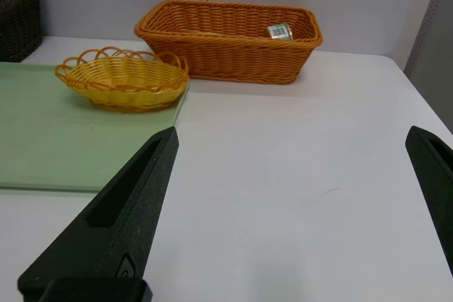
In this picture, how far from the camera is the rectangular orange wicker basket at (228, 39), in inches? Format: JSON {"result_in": 17.2}
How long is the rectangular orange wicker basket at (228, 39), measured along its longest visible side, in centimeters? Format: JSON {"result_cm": 26.7}
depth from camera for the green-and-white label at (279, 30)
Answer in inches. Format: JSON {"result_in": 20.6}
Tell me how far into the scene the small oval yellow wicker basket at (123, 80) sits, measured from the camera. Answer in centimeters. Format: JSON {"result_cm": 46.2}
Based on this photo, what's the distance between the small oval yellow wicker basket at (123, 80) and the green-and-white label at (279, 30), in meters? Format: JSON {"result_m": 0.270}
